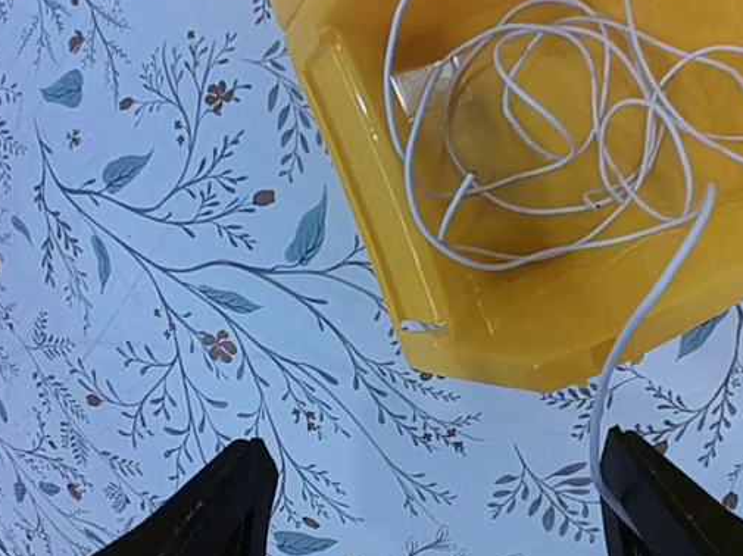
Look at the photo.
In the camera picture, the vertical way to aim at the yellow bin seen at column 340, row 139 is up.
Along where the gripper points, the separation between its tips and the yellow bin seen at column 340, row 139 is 87 mm.
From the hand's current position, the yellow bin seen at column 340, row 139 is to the left.
